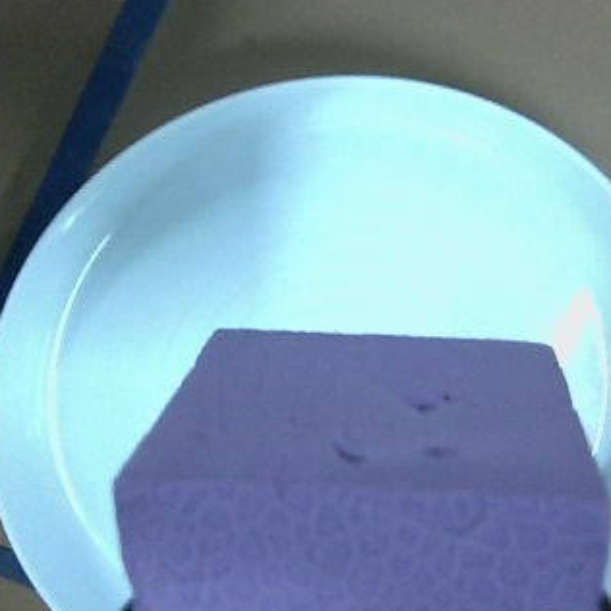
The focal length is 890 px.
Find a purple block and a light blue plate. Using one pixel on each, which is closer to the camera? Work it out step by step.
Purple block: at (362, 519), depth ≈ 11.1 cm
Light blue plate: at (341, 202), depth ≈ 23.4 cm
Compare the depths: 11.1 < 23.4
Closer: purple block
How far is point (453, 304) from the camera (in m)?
0.242
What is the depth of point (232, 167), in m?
0.228
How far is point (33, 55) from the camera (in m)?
0.227
